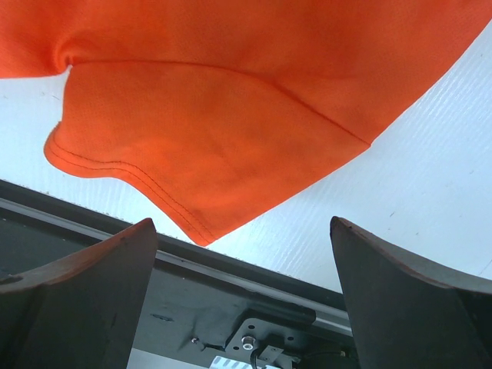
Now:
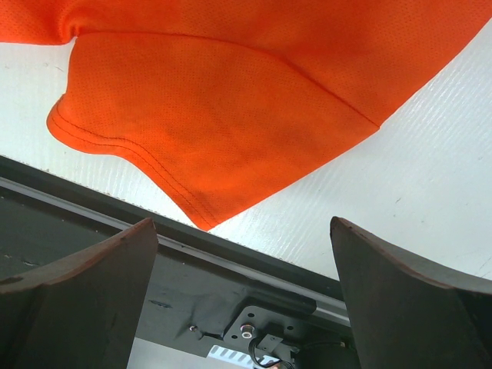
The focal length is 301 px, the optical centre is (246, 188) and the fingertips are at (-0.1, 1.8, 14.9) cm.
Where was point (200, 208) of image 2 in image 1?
[197, 225]
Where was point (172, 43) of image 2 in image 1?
[164, 70]
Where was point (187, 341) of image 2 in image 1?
[189, 353]
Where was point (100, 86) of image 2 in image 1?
[94, 115]
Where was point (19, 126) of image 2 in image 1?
[18, 152]
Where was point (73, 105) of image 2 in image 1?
[68, 134]
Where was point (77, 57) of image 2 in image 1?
[71, 87]
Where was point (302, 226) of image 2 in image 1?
[299, 240]
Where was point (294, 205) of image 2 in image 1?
[290, 220]
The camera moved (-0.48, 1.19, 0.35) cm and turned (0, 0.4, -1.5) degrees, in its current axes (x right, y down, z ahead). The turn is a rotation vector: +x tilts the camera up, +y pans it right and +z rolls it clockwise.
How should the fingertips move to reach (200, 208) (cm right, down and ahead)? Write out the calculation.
Match in image 1: (197, 225)
Lens distortion: small
Without the rotation = (197, 225) rotated by (0, -0.4, 1.5) degrees = (194, 224)
Disparity in y = 224 - 208 = 16 px
Pixels from centre = 224 - 188 = 36 px
Depth = (focal length × move down - pixels from centre × move ahead) / disparity = (301 × 1.19 - 36 × 0.35) / 16 = (358.19 - 12.6) / 16 = 345.59 / 16 = 21.6 cm
Right of the camera = (x - centre x) × depth / focal length = (200 - 246) × 21.6 / 301 = -3.3 cm
Down from the camera = (y - centre y) × depth / focal length = (208 - 188) × 21.6 / 301 = 1.4 cm
From the fingertips = (right, down, depth) - fingertips = (-3.3, 1.4, 21.6) - (-0.1, 1.8, 14.9) = (-3.2, -0.4, 6.7) cm
If I closed now, would that point be between the fingertips? no
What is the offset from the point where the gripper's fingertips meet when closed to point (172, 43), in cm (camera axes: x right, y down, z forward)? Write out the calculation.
Match in image 1: (164, 70)
Lens distortion: small
Without the rotation = (164, 70) rotated by (0, -0.4, 1.5) degrees = (165, 68)
Disparity in y = 68 - 43 = 25 px
Pixels from centre = 68 - 188 = -120 px
Depth = (focal length × move down - pixels from centre × move ahead) / disparity = (301 × 1.19 - (-120) × 0.35) / 25 = (358.19 - (-42)) / 25 = 400.19 / 25 = 16.0 cm
Right of the camera = (x - centre x) × depth / focal length = (172 - 246) × 16.0 / 301 = -3.9 cm
Down from the camera = (y - centre y) × depth / focal length = (43 - 188) × 16.0 / 301 = -7.7 cm
From the fingertips = (right, down, depth) - fingertips = (-3.9, -7.7, 16.0) - (-0.1, 1.8, 14.9) = (-3.8, -9.5, 1.1) cm
If I closed now, would that point be between the fingertips? no
